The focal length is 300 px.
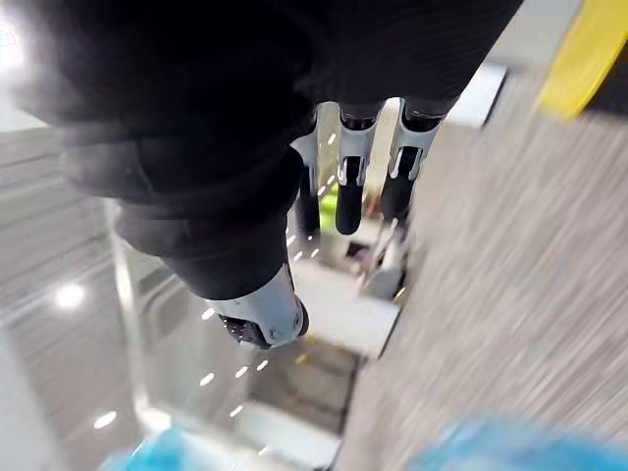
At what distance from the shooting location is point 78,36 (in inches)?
1.54

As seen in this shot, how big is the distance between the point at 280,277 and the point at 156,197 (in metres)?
0.054

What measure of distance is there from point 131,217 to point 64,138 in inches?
0.83

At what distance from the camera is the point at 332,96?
70mm

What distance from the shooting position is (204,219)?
6.9 cm

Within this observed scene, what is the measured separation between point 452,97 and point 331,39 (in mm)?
40

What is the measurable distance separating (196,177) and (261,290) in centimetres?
5.3

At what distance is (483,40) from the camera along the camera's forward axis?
2.43 inches

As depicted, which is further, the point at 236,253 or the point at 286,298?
the point at 286,298

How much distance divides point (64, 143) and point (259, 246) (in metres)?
0.047

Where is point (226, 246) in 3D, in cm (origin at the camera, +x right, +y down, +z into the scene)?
(-2.1, 0.0, 7.7)

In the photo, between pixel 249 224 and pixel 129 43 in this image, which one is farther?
pixel 249 224

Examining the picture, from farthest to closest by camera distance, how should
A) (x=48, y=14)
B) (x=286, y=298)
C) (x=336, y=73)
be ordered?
(x=286, y=298) > (x=336, y=73) > (x=48, y=14)

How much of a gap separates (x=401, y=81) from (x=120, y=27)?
0.056 meters

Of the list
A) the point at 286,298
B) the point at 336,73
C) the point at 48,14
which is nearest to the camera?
the point at 48,14

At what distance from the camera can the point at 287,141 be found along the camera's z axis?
6.4cm

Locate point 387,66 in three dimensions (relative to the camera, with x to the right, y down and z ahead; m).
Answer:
(0.017, -0.039, 0.064)

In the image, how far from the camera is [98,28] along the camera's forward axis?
39 millimetres

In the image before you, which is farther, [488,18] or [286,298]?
[286,298]

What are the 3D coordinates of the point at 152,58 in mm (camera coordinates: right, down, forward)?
(-22, -27, 43)

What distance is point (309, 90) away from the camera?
6.3cm

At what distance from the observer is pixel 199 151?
5.5cm

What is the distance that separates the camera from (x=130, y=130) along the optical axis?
0.051 m
